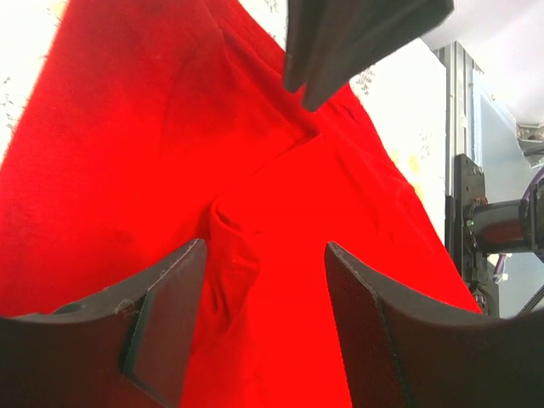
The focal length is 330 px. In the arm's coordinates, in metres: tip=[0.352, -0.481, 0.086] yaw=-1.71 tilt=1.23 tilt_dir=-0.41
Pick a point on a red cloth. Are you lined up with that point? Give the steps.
Red cloth: pixel (161, 136)
Where the gripper would land if lowered vertically: (220, 255)
Gap right in the image ≈ -0.031 m
Gap up in the image ≈ 0.067 m
Image right, in the arm's axes = (cos(yaw), sin(yaw)) = (cos(-1.71), sin(-1.71)) = (-0.139, -0.990)
Image up, in the arm's axes = (-sin(yaw), cos(yaw)) = (0.990, -0.139)
Move = gap right × image right + gap up × image up = -0.031 × (-0.139, -0.990) + 0.067 × (0.990, -0.139) = (0.071, 0.021) m
Goal = tip + move = (0.352, -0.481) + (0.071, 0.021) = (0.423, -0.460) m
Distance to move = √(0.071² + 0.021²) = 0.074 m
Lined up (within 0.02 m)? 0.074 ≥ 0.02, so no
